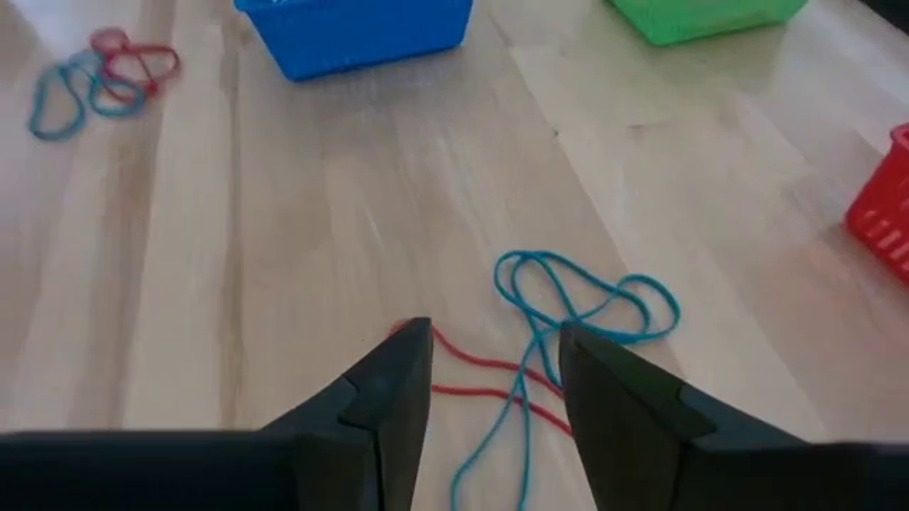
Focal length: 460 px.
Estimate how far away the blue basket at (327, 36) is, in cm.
30.0
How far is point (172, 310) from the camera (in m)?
0.21
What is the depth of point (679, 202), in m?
0.26
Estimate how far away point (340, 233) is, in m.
0.24
